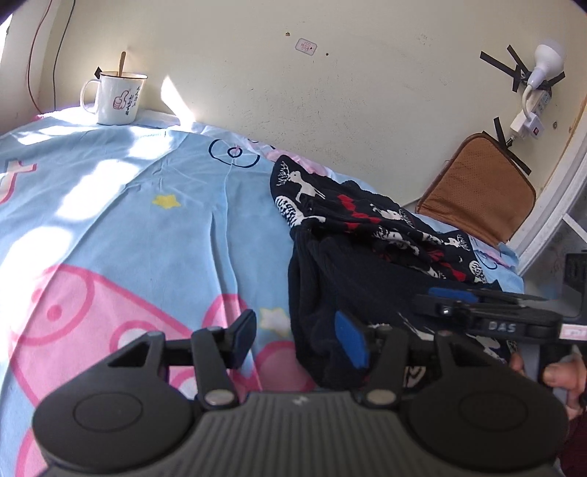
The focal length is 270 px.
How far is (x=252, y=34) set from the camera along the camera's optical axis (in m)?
0.35

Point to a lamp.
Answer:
(547, 62)

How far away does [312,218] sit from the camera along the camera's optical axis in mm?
260

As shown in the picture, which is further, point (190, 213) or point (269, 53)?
point (269, 53)

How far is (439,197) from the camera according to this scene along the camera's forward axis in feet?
1.76

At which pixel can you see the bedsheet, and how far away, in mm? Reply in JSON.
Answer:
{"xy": [121, 228], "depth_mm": 187}

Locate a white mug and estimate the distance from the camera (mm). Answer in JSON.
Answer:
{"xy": [116, 97], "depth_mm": 304}

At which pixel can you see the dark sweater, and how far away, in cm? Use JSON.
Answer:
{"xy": [352, 257], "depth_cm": 25.1}

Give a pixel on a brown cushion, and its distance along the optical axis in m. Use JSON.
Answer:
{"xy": [477, 187], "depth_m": 0.517}

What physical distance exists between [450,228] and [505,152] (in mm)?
242

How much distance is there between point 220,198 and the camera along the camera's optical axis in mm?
278

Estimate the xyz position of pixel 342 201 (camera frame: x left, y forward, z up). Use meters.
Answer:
(-0.054, 0.338, 0.063)

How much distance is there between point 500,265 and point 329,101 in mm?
523

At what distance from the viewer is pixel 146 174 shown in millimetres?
257

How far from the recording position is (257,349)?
0.16m

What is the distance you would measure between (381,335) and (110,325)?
0.476 ft

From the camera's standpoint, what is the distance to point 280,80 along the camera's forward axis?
0.40 m

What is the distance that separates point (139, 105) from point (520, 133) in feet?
2.62

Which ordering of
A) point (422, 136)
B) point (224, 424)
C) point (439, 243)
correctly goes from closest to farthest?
1. point (224, 424)
2. point (439, 243)
3. point (422, 136)

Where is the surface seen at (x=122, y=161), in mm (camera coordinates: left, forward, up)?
(203, 255, 104)

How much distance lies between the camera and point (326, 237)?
0.876ft

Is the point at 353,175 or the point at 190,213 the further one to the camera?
the point at 353,175
